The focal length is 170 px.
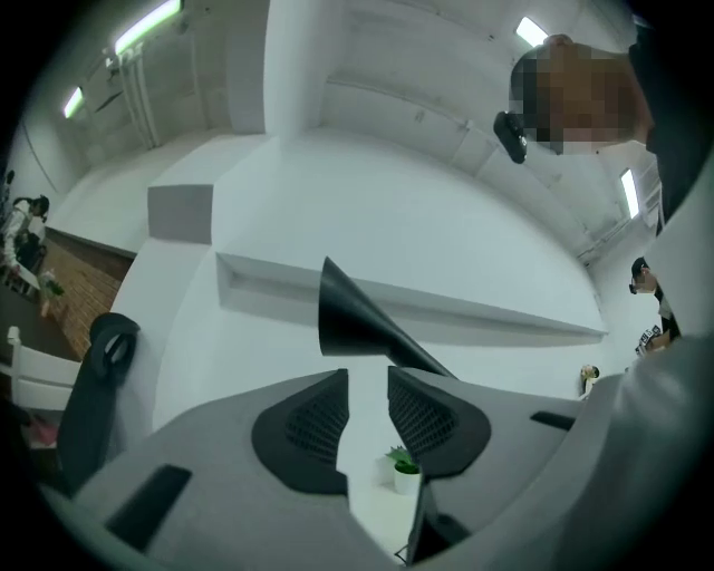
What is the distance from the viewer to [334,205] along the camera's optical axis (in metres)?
0.658

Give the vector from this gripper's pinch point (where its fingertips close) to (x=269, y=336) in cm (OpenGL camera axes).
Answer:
(-33.0, -12.8, -43.4)

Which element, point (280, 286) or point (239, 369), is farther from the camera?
point (280, 286)

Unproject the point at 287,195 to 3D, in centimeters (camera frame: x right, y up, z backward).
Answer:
(-31.1, 38.4, -63.8)

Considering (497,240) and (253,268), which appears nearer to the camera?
(253,268)

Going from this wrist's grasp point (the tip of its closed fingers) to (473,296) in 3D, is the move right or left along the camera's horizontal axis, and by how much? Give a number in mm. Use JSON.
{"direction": "right", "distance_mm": 451}

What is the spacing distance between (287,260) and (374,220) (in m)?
0.376

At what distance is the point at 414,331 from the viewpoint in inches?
26.50

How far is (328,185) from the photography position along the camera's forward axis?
0.719 m

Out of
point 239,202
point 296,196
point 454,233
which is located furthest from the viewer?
point 454,233

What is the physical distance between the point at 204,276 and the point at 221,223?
0.622ft

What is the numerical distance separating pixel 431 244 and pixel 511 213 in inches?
47.22

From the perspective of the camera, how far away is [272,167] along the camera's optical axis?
2.343ft

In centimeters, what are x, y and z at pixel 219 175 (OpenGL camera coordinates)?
(-47.4, 37.1, -40.9)

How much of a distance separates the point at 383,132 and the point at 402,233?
3.776 feet

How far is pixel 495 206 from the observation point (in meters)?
1.060

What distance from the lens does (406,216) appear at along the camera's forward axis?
2.348ft

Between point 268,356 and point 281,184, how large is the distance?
0.730 metres

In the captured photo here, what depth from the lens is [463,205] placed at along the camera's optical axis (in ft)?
2.983

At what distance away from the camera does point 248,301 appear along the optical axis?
1.902ft

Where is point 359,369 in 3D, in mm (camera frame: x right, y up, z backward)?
(-1, -300, -561)

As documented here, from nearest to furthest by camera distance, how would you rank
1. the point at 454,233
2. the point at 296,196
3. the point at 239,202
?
the point at 239,202 → the point at 296,196 → the point at 454,233

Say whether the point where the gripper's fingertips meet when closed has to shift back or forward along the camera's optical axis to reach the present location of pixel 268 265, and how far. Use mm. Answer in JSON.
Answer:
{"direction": "forward", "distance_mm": 417}

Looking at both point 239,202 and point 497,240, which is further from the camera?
point 497,240

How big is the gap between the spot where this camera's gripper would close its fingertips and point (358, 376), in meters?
0.515

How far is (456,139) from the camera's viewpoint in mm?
1004

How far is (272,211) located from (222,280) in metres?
0.330
